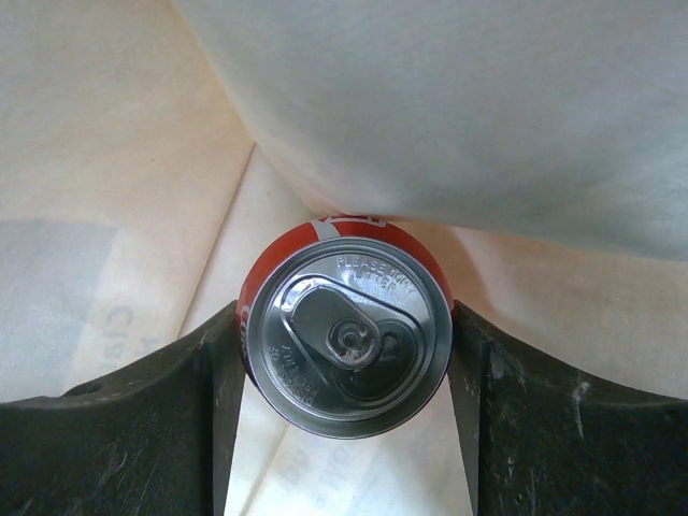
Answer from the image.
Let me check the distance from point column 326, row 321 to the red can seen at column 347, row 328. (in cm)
About 0.6 cm.

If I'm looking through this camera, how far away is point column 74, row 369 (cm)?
About 21.2 cm.

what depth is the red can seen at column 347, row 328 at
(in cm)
About 11.0 cm.

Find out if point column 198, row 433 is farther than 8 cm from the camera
Yes.

